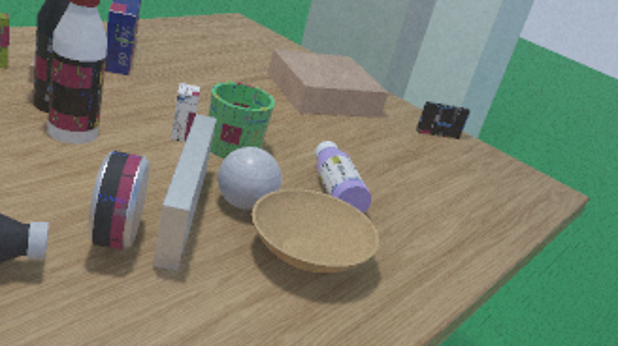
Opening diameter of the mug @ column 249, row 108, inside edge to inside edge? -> 0.07 m
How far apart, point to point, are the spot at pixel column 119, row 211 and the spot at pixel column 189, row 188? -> 0.07 m
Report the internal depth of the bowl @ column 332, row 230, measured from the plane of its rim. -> 0.03 m
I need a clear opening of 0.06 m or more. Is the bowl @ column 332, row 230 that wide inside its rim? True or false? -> true
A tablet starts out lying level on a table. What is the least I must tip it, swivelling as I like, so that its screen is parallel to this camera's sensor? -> 62°
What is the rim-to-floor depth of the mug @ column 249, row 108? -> 0.06 m
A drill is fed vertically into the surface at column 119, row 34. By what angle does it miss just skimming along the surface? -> 0°
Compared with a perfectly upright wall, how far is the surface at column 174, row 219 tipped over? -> 0°
